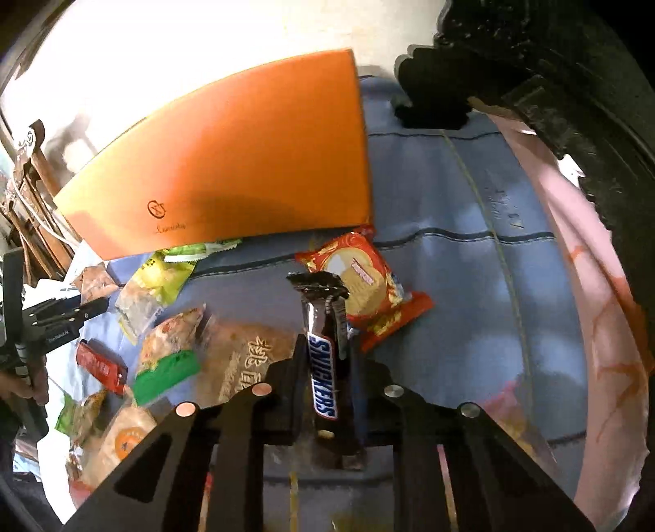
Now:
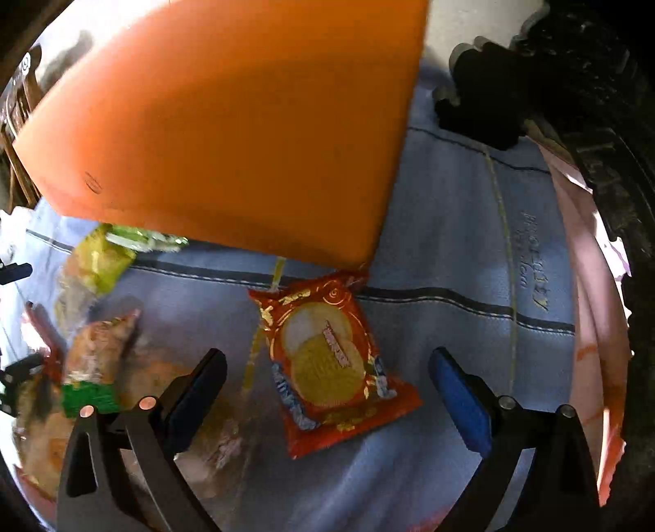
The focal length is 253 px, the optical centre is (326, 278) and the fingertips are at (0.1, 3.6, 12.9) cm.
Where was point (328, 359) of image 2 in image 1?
[359, 282]
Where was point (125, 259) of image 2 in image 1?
[185, 271]
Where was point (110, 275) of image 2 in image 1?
[173, 285]
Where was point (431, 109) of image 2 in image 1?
[393, 116]
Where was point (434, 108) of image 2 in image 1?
[394, 114]
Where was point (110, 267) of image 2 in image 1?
[173, 279]
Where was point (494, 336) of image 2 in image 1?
[482, 253]
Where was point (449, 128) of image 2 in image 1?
[411, 126]
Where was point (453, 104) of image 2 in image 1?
[408, 106]
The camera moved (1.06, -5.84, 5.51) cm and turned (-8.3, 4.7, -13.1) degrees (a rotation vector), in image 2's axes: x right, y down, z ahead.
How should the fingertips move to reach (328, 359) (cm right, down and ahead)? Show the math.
Match in image 1: (359, 282)
Lens distortion: small
With the camera's turn undone = (359, 282) rotated by (8.3, -4.7, 13.1) degrees = (341, 251)
Parallax in y = 251 - 359 = -108 px
Pixels from centre = 251 - 278 = -27 px
Depth = (focal length × move down - pixels from centre × move ahead) / parallax = (253 × (-5.84) - (-27) × 5.51) / (-108) = (-1477.52 - (-148.77)) / (-108) = -1328.75 / (-108) = 12.3 cm
Right of the camera ≈ 0.1 cm
Down from the camera ≈ 4.1 cm
Offset = (right, down, depth) - fingertips = (0.1, 4.1, 12.3) - (0.1, 3.6, 12.9) = (0.0, 0.5, -0.6) cm
Would the fingertips close on that exact spot? yes
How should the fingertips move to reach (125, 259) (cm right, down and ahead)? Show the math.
Match in image 1: (185, 271)
Lens distortion: large, but it mostly cancels out here
With the camera's turn undone = (185, 271) rotated by (8.3, -4.7, 13.1) degrees = (163, 196)
Parallax in y = 196 - 259 = -63 px
Pixels from centre = 196 - 278 = -82 px
Depth = (focal length × move down - pixels from centre × move ahead) / parallax = (253 × (-5.84) - (-82) × 5.51) / (-63) = (-1477.52 - (-451.82)) / (-63) = -1025.7 / (-63) = 16.3 cm
Right of the camera ≈ -17.1 cm
Down from the camera ≈ -1.6 cm
Offset = (right, down, depth) - fingertips = (-17.1, -1.6, 16.3) - (0.1, 3.6, 12.9) = (-17.2, -5.2, 3.4) cm
Would the fingertips close on that exact spot? no
